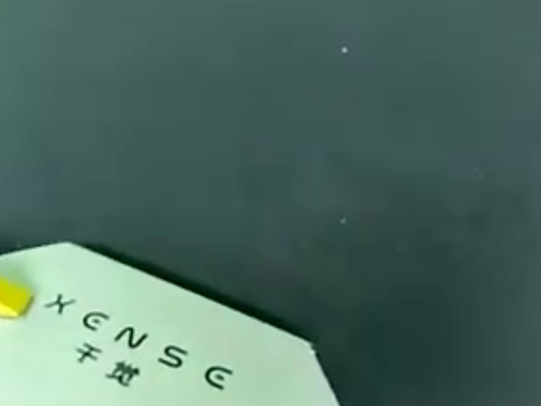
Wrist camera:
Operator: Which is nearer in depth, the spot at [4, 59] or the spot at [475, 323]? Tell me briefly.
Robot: I'd say the spot at [475, 323].
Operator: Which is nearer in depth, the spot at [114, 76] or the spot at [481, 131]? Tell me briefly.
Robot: I'd say the spot at [481, 131].
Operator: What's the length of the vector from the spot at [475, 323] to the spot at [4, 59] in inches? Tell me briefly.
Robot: They're about 21 in apart.
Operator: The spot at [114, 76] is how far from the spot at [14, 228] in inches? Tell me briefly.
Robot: Close to 7 in.
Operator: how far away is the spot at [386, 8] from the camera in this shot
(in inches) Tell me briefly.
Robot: The spot at [386, 8] sits about 12 in away.
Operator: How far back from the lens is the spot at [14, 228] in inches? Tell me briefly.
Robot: Roughly 13 in.
